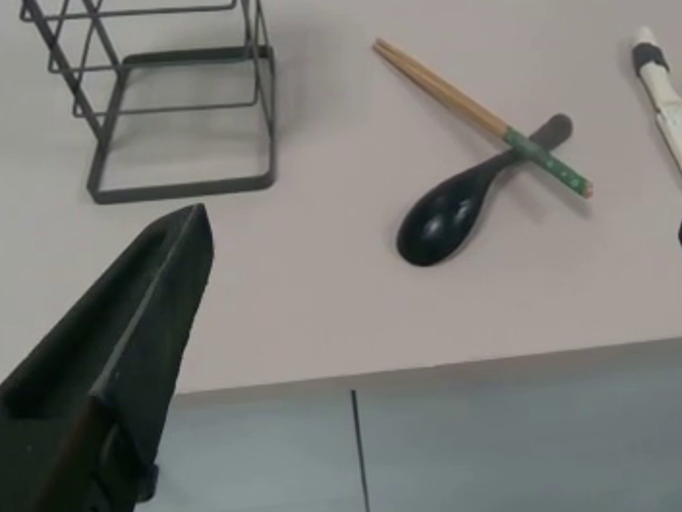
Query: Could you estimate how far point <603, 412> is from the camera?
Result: Close to 43.4 cm.
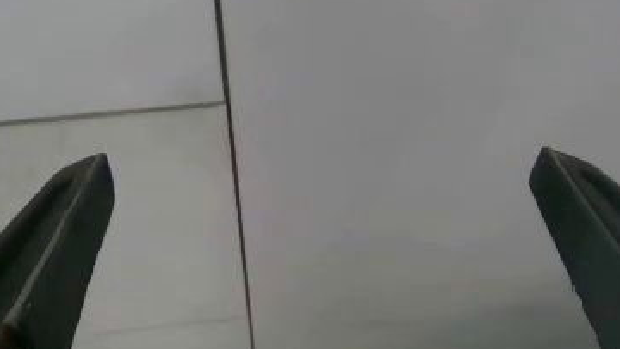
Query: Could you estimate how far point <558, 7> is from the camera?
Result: Close to 24.8 cm.
